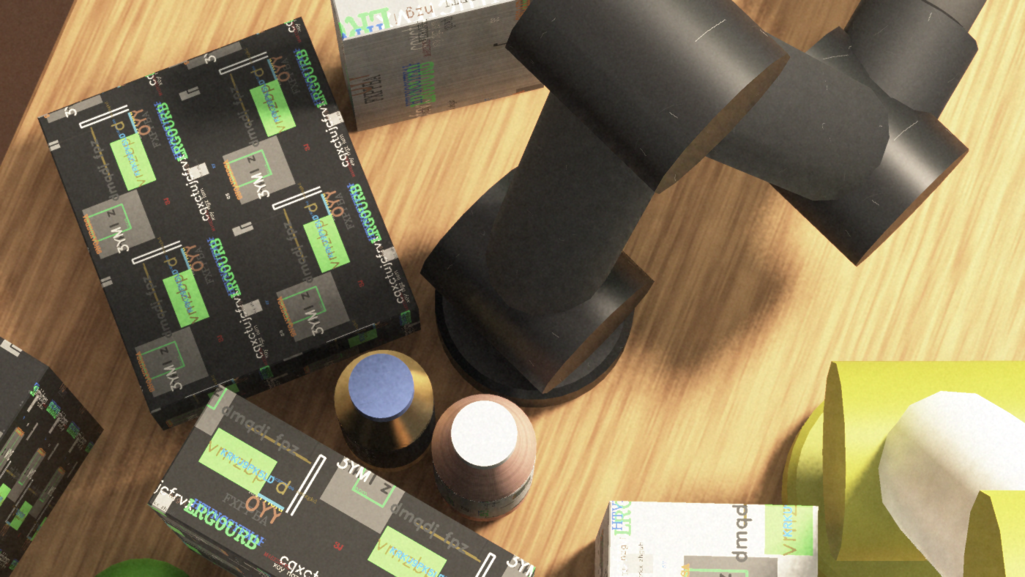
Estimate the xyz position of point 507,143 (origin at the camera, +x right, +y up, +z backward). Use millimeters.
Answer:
(-2, 74, -1552)

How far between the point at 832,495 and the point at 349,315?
0.254 m

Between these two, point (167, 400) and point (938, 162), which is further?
point (167, 400)

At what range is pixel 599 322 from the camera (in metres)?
1.404

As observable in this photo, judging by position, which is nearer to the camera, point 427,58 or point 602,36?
point 602,36

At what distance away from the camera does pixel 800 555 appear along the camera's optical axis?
53.10 inches

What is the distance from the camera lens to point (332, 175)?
1.484 meters

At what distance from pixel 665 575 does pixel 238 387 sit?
259 mm

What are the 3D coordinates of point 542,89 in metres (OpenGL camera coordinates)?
(0.016, 0.102, -1.557)

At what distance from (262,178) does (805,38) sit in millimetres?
295

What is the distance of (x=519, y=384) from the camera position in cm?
149.3

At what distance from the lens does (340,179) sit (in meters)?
1.484

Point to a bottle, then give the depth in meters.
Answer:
(483,457), 1.378 meters

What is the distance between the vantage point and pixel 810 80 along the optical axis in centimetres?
127.5

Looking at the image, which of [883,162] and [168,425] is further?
[168,425]

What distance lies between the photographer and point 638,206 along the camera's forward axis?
1285mm

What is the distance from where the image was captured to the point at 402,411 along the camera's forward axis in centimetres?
139.8

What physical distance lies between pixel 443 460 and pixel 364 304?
0.336 feet
